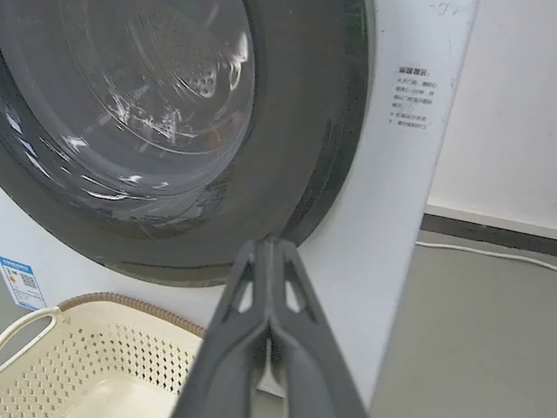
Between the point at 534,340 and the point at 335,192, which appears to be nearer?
the point at 335,192

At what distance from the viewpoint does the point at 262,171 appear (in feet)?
1.282

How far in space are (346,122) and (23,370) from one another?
20.03 inches

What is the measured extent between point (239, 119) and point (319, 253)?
0.156 m

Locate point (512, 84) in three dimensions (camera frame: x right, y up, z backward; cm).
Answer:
(41.3, 22.0, -80.4)

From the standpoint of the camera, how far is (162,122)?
1.598 ft

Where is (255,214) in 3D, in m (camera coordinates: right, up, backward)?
(-0.022, -0.005, -0.410)

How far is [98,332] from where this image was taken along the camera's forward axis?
62.0 cm

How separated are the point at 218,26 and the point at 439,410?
1.950 feet

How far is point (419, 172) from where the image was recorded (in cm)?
37.6

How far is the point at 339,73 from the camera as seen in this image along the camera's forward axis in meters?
0.314

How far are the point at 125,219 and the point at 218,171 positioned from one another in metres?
0.120

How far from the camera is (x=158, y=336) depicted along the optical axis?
0.593 metres

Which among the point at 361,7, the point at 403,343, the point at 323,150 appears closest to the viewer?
the point at 361,7

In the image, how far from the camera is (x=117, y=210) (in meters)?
0.484

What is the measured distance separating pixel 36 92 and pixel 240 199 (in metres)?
0.287

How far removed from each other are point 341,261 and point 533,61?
1.904ft

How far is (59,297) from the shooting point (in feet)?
2.211

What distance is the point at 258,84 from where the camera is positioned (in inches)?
14.22

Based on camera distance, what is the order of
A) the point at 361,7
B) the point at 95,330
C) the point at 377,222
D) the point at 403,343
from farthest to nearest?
the point at 403,343 → the point at 95,330 → the point at 377,222 → the point at 361,7

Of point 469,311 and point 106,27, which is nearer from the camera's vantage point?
point 106,27

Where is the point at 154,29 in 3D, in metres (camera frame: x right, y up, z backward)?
(-0.122, 0.176, -0.435)

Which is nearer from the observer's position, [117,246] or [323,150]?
[323,150]
